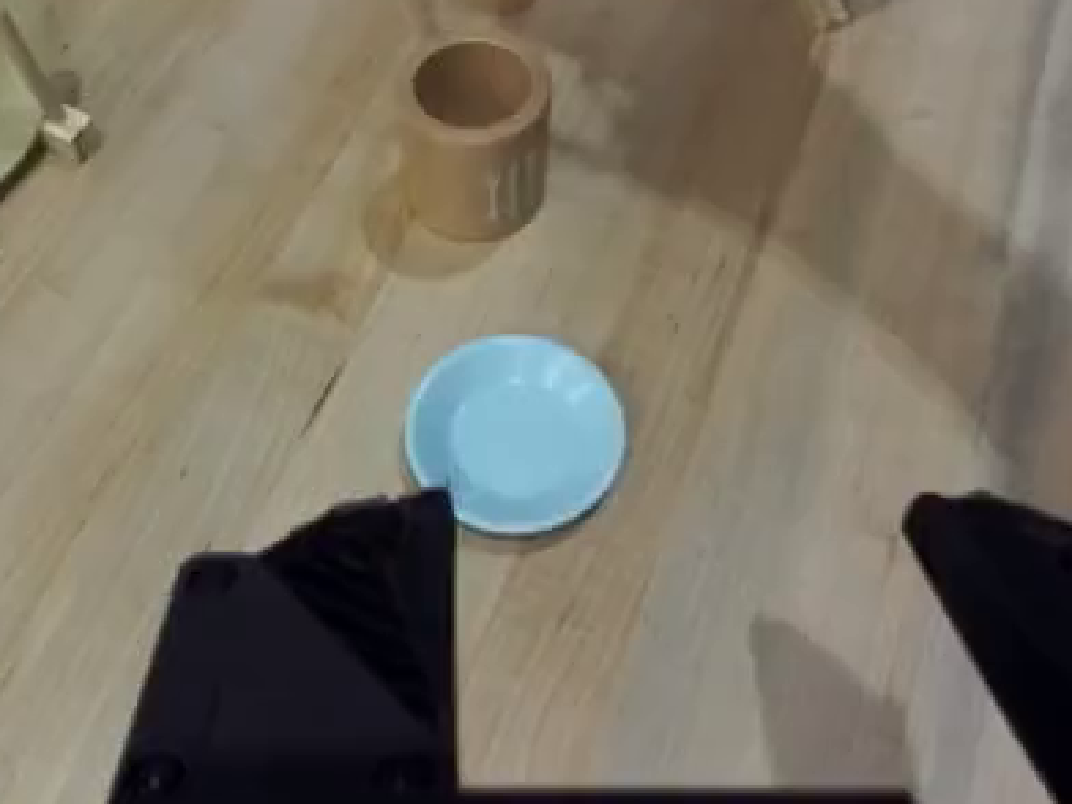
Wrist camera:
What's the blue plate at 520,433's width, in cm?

Roughly 7.9 centimetres.

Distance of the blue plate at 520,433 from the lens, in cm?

Roughly 36.3 centimetres.

